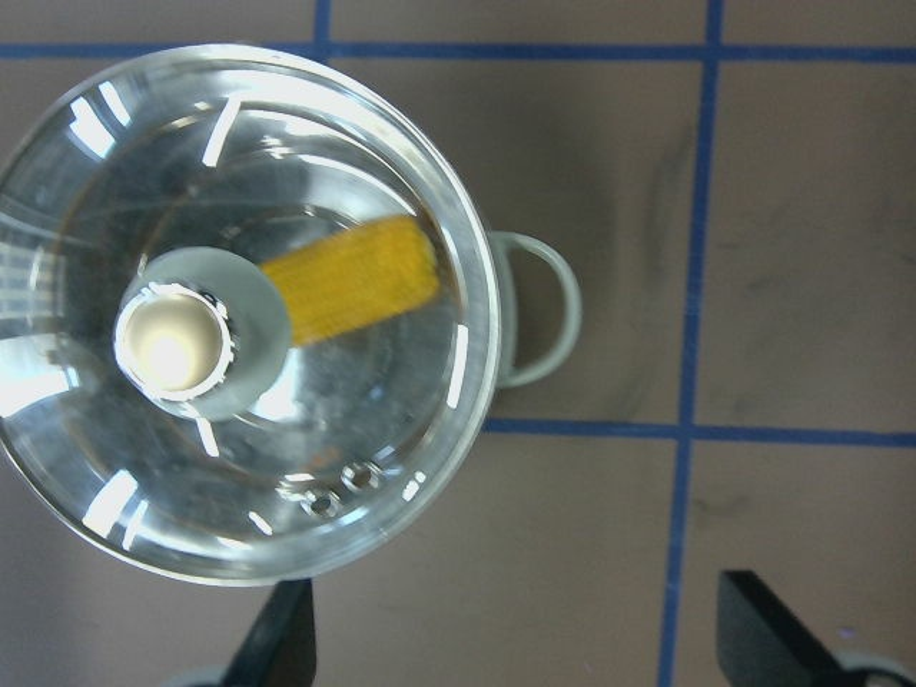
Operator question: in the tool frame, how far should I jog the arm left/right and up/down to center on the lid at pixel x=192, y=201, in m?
left by 0.146 meters / up by 0.113 meters

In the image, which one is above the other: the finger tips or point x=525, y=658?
the finger tips

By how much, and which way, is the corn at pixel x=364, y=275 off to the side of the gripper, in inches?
left by 2.4 inches

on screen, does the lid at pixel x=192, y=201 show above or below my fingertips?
above

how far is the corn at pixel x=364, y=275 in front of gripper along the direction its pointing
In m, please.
0.169 meters

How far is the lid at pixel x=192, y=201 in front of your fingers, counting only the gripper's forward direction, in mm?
180 millimeters

